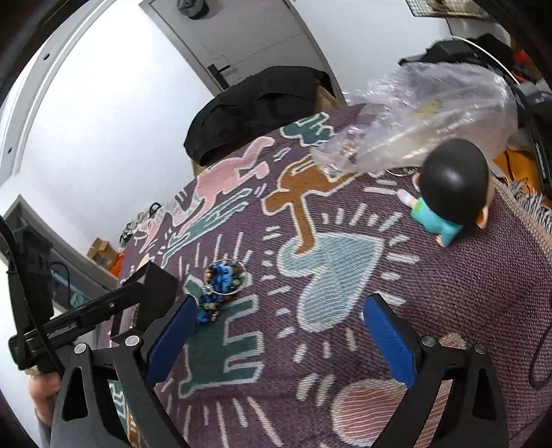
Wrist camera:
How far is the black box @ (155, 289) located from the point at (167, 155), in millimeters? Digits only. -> 1651
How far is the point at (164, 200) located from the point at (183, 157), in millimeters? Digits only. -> 490
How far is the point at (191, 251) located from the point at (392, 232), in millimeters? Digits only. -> 309
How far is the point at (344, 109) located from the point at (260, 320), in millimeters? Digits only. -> 414
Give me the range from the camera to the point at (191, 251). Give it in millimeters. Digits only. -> 347
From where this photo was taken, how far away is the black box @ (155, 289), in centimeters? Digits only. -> 26.3
